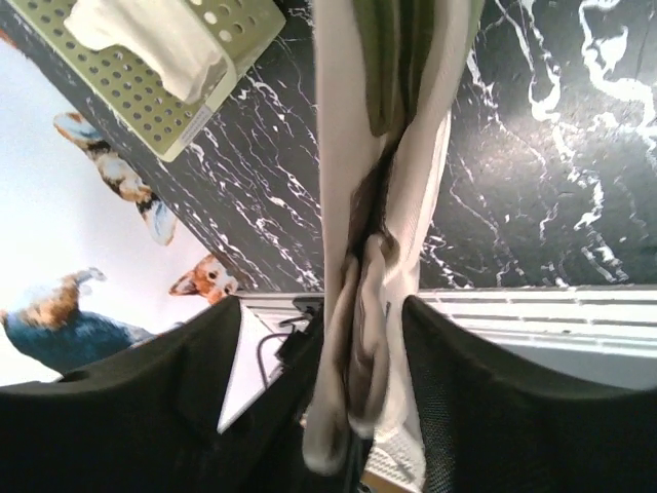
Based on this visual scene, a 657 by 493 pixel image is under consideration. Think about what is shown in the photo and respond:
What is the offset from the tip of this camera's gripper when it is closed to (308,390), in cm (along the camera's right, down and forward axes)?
(-0.6, 3.7, 1.3)

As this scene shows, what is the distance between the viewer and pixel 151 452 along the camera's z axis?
0.07m

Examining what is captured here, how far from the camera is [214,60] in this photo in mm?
348

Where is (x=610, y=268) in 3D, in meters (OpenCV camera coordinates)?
(0.238, 0.015, 0.337)

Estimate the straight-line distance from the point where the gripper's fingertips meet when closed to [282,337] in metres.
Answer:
0.82

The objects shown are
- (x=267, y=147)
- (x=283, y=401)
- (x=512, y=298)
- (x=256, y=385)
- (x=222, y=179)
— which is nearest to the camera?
(x=283, y=401)

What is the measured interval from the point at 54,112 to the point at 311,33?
24.22 inches

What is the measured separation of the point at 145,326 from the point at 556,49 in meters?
0.78

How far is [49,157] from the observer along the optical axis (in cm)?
70.4

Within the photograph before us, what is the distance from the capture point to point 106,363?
8.1 cm

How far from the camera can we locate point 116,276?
754mm

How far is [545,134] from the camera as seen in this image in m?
0.29

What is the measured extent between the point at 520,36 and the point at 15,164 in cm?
77.4

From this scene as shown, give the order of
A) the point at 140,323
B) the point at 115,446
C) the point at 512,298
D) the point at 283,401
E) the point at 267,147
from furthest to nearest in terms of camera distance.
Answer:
the point at 140,323 > the point at 267,147 > the point at 512,298 > the point at 283,401 > the point at 115,446

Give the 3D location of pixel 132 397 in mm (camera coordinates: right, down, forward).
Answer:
(-33, 24, 66)

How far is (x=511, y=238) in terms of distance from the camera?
372 mm

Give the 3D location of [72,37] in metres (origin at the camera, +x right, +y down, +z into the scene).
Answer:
(-0.266, -0.221, 0.411)

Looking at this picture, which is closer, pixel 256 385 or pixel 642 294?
pixel 642 294

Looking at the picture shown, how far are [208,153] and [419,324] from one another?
491 mm

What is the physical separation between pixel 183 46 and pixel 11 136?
503 millimetres

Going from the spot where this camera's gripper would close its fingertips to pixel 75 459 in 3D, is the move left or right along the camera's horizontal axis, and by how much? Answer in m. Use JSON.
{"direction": "left", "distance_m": 0.033}

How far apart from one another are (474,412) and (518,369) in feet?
0.04

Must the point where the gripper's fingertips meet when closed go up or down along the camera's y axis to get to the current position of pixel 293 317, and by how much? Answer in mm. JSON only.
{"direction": "down", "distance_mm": 116}

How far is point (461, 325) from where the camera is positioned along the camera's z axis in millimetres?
516

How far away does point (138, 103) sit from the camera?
0.44 m

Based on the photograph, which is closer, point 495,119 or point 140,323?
point 495,119

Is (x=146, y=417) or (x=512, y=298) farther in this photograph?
(x=512, y=298)
